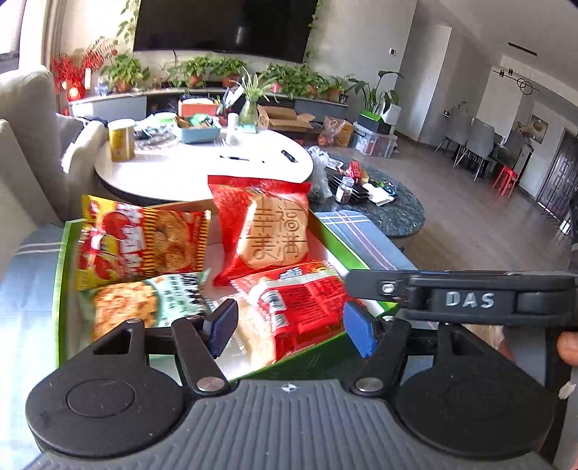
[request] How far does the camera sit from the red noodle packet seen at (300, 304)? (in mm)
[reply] Roughly 217 mm.
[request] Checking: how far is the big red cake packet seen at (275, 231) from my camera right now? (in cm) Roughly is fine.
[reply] Roughly 28 cm.
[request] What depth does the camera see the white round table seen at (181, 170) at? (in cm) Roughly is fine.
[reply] Roughly 69 cm.
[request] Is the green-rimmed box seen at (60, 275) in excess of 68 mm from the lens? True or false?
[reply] True.
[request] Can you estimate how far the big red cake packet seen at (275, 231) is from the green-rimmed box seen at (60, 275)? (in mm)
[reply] Roughly 214 mm.
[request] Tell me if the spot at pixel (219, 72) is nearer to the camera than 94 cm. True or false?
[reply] False.
